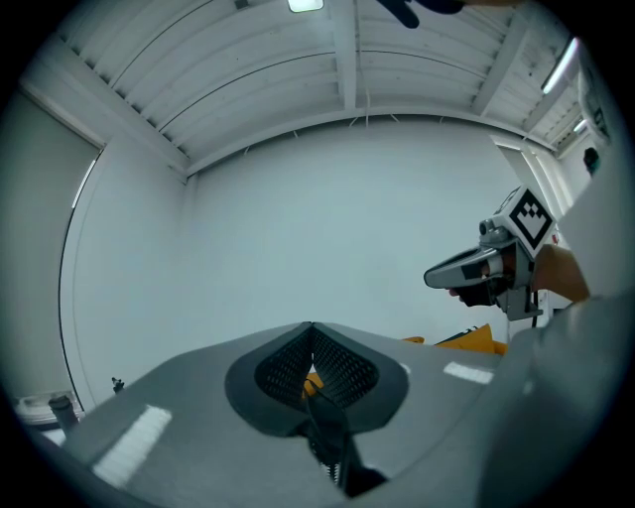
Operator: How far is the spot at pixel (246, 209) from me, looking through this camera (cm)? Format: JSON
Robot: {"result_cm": 123.9}
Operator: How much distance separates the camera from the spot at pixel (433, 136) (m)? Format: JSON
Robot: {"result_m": 1.131}
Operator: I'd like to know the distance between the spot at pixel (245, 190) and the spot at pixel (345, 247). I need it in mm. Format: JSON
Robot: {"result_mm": 1065}
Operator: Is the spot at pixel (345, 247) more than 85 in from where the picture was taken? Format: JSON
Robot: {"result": false}
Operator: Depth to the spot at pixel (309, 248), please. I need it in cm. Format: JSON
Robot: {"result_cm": 108.1}
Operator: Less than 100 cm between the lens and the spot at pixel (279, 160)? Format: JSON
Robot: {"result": false}
